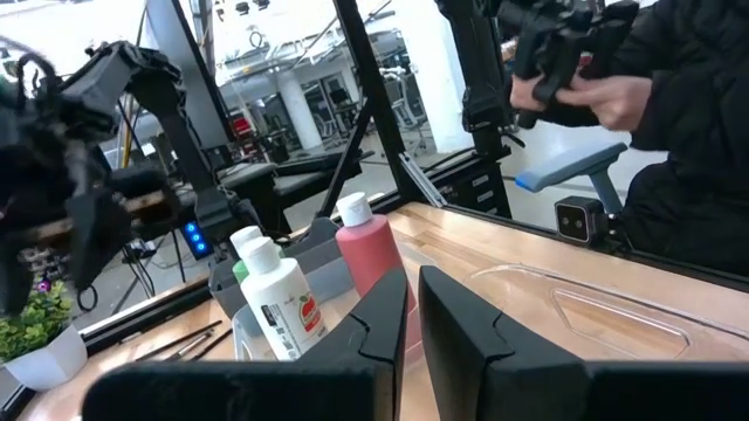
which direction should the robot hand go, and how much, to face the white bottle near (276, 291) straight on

Left by 3.6 inches / down by 4.2 inches

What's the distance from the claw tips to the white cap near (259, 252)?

Approximately 8.6 inches

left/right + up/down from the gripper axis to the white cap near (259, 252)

Left by 4.1 inches / down by 3.0 inches

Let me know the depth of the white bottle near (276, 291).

Approximately 11.9 inches

